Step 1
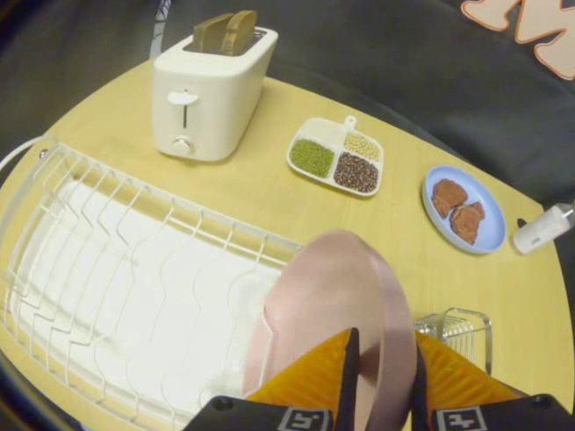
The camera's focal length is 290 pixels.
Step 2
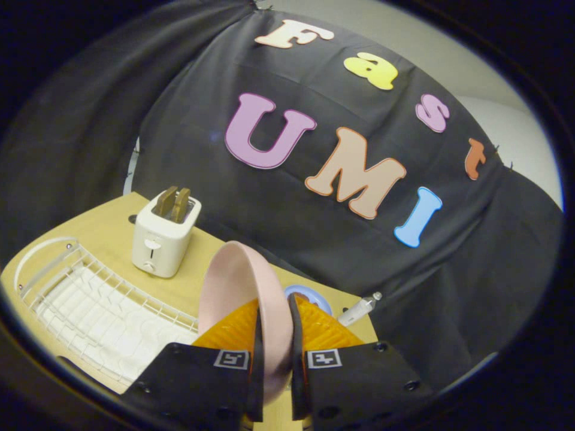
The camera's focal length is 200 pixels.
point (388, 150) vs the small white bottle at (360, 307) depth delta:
15 centimetres
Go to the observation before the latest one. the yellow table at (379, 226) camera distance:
41 centimetres
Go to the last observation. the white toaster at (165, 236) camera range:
35 centimetres
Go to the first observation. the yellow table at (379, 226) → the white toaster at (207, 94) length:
31 centimetres
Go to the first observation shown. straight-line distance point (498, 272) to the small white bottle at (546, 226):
14 centimetres
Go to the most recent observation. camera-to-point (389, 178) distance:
71 centimetres
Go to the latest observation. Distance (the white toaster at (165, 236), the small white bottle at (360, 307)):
60 centimetres
